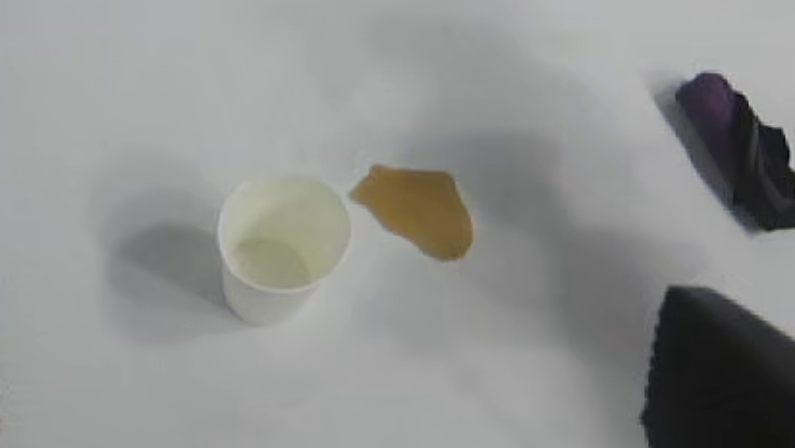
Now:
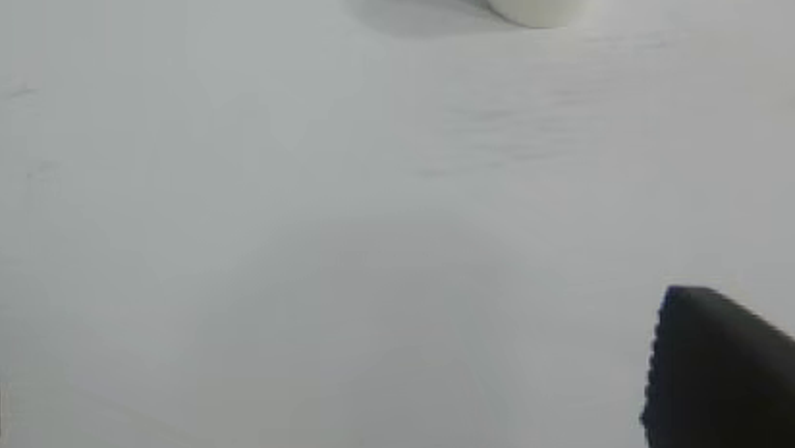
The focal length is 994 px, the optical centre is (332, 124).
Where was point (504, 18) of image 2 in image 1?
[242, 319]
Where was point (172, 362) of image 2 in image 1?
out of view
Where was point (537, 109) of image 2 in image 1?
[267, 411]
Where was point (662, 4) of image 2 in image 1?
[366, 294]
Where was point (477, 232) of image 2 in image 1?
out of view
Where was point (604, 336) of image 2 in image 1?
out of view
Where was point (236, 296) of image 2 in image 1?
out of view
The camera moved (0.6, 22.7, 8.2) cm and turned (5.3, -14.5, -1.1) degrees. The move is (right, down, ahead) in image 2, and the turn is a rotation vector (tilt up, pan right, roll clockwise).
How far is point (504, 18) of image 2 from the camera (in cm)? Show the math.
Same point in image 1: (242, 319)
Lens distortion: small
Corrected for the turn = (242, 319) rotated by (-5.3, 14.5, 1.1) degrees = (491, 420)
Disparity in y = 420 − 18 = 402 px
Pixels from centre = 420 − 124 = 296 px
Depth = (focal length × move down − pixels from centre × move ahead) / disparity = (994 × 22.7 − 296 × 8.2) / 402 = (22563.8 − 2427.2) / 402 = 20136.6 / 402 = 50.1 cm
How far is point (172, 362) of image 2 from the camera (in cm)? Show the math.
Same point in image 1: out of view, so can't triangulate
Estimated depth ≈ 39.7 cm
